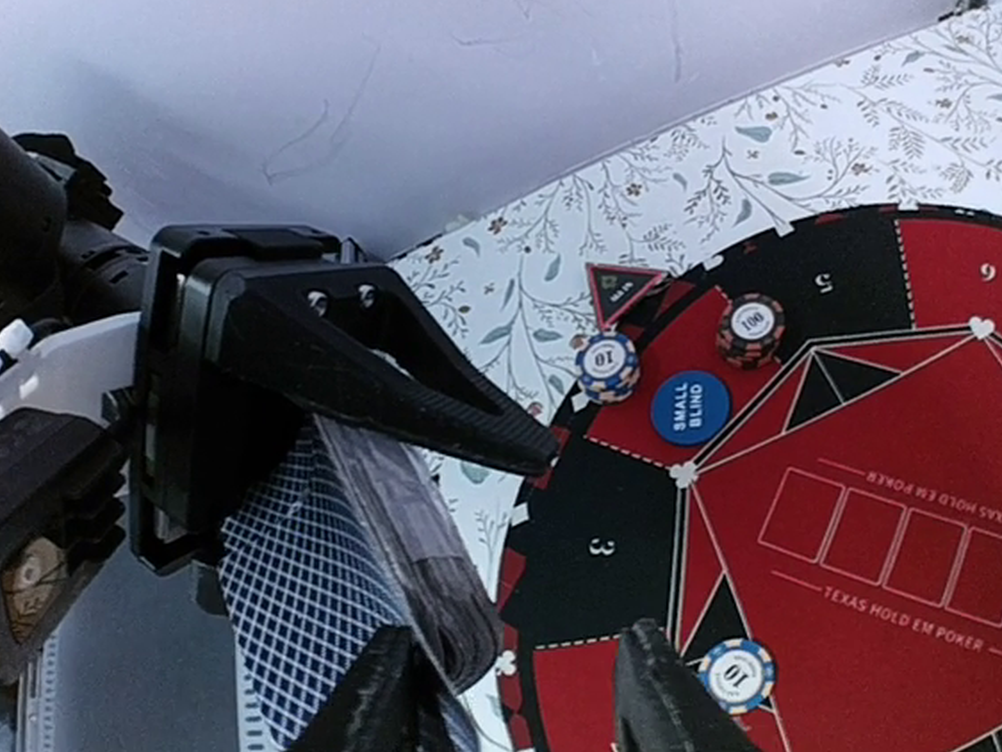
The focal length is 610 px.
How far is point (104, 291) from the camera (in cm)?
15.6
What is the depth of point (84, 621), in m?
0.501
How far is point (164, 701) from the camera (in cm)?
40.3
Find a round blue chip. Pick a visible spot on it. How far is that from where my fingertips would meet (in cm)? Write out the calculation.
Where the fingertips would meet: at (515, 649), depth ~ 9.3 cm
Round blue chip: at (692, 400), depth ~ 35.5 cm
Forward = object depth - fingertip depth = 35.5 - 9.3 = 26.2 cm
Right of the fingertips ~ 11.0 cm
Down from the fingertips ~ -1.6 cm
Total distance = sqrt(forward**2 + right**2 + down**2) = sqrt(26.2**2 + 11.0**2 + (-1.6)**2) = 28.5 cm
